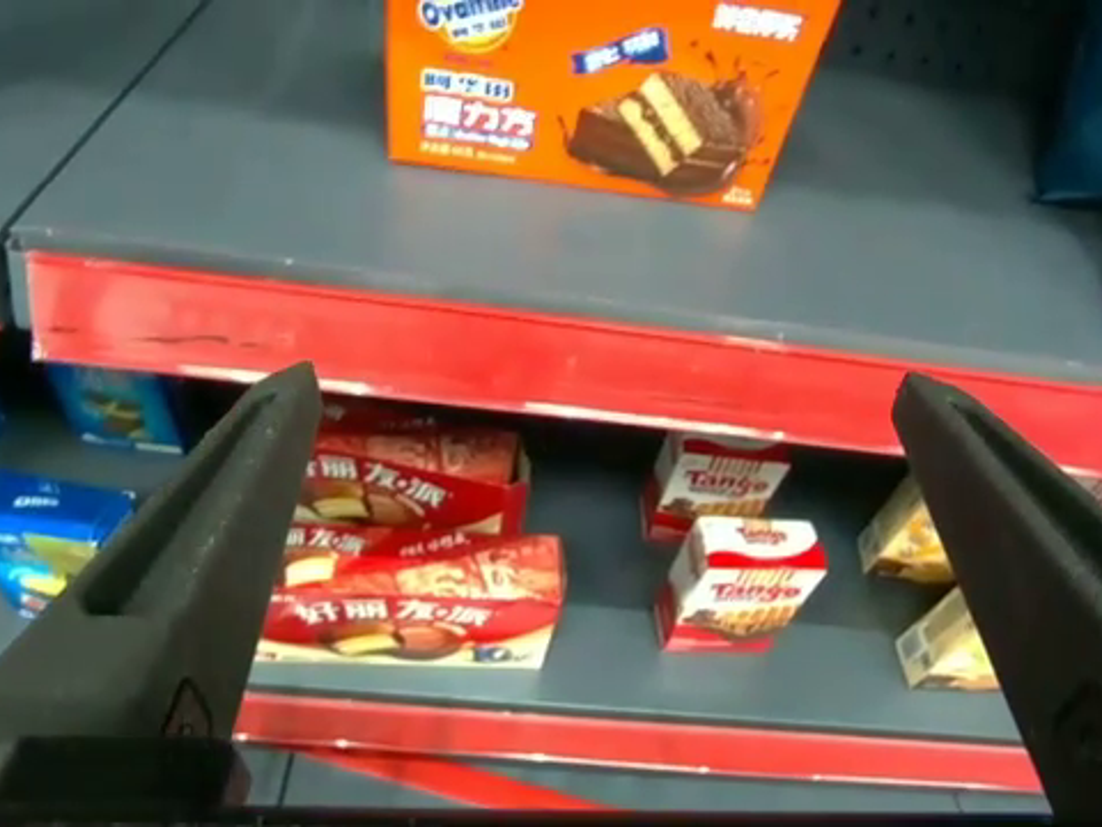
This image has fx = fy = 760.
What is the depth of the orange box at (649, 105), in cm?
33.2
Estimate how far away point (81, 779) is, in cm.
6.0
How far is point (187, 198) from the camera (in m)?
0.308
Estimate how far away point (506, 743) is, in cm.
62.6
